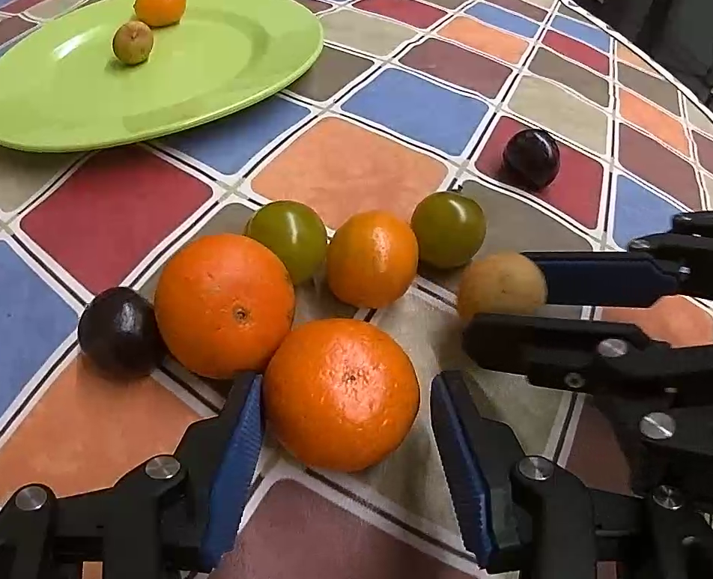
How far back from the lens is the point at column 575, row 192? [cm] approx. 21.3 centimeters
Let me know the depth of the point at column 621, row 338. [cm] approx. 9.9 centimeters
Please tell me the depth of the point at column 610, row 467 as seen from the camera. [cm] approx. 13.0 centimeters
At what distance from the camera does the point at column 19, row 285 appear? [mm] approx. 142 millimeters
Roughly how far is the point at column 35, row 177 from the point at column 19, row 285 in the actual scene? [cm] approx. 6.7 centimeters
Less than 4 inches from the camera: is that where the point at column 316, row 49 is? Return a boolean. false
